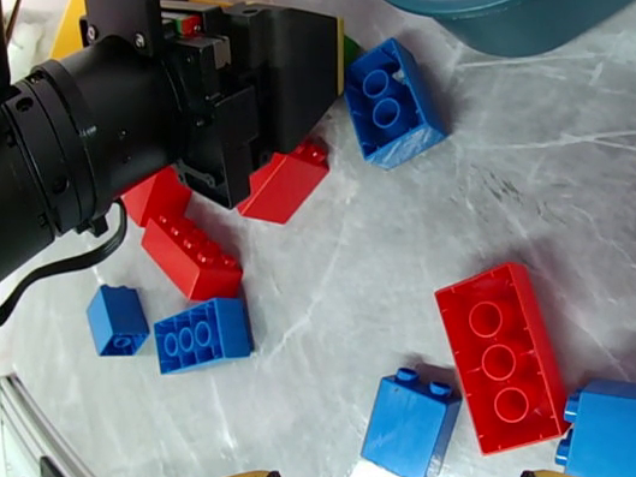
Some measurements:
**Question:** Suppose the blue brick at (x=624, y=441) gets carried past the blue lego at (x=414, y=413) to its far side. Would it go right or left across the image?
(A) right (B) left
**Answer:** B

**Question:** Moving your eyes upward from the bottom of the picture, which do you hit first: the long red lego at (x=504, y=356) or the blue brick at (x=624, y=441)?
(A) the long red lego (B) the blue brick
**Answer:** B

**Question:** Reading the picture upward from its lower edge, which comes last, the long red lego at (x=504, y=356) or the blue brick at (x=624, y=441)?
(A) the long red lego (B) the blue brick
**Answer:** A

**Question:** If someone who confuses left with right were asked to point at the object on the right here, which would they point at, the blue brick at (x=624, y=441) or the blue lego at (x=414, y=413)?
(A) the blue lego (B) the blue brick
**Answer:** A

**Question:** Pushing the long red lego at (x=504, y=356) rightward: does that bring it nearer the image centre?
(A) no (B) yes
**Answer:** A

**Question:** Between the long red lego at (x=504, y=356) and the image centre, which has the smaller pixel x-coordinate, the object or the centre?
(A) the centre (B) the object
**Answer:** A

